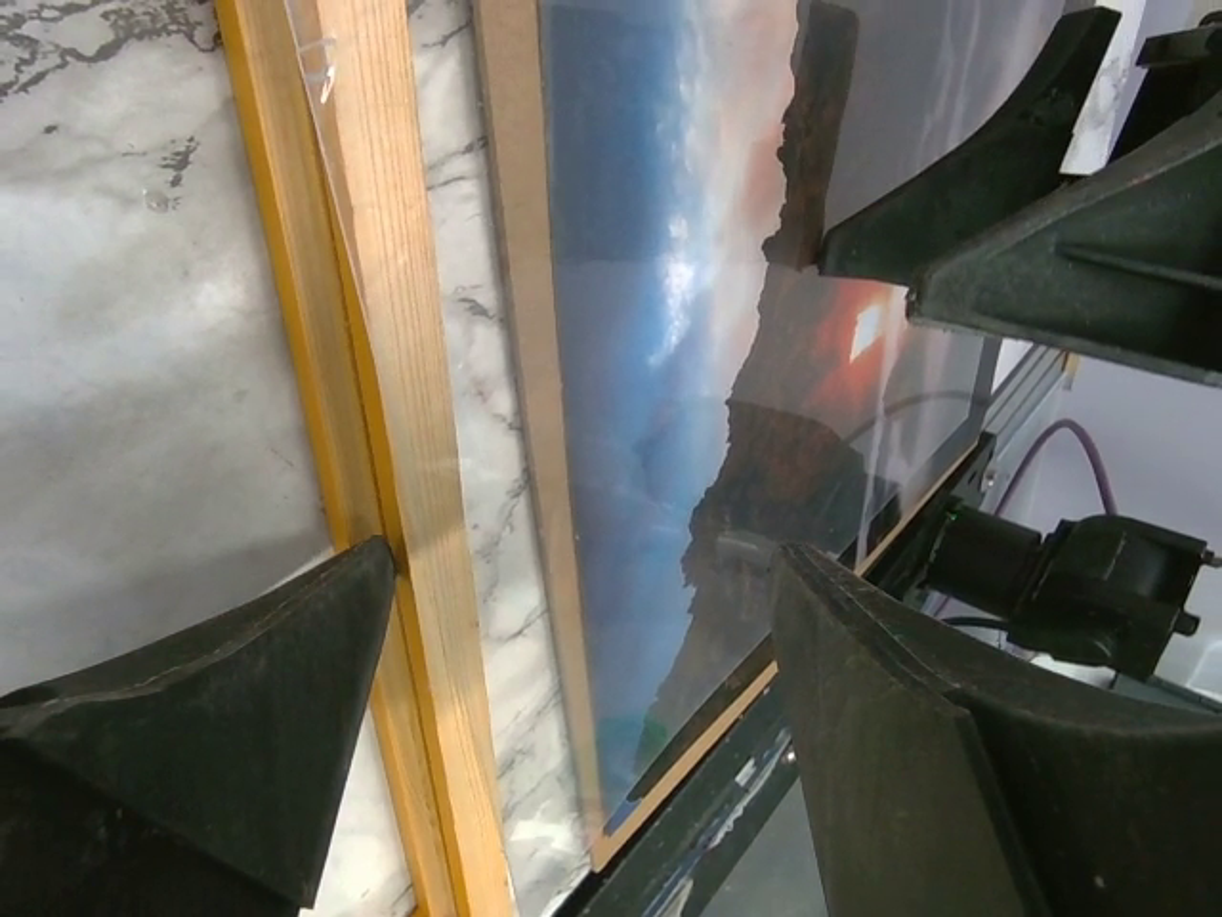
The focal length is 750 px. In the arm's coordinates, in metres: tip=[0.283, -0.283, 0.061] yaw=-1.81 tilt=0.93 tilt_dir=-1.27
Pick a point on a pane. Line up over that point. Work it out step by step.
Pane: at (757, 402)
Going straight down, the gripper lands at: (474, 507)
Gap right in the image ≈ 0.132 m
Gap up in the image ≈ -0.014 m, ignoring height (the point only appears above the landing spot because of the viewpoint)
Image right, in the arm's axes = (cos(yaw), sin(yaw)) = (cos(-1.81), sin(-1.81)) = (-0.237, -0.972)
Image up, in the arm's axes = (-sin(yaw), cos(yaw)) = (0.972, -0.237)
Move = gap right * image right + gap up * image up = 0.132 * (-0.237, -0.972) + (-0.014) * (0.972, -0.237) = (-0.045, -0.125) m
Goal = tip + move = (0.283, -0.283) + (-0.045, -0.125) = (0.238, -0.408) m
Distance to move = sqrt((-0.045)^2 + (-0.125)^2) = 0.133 m
Lined up before moving (within 0.02 m)? 0.133 >= 0.02, so no
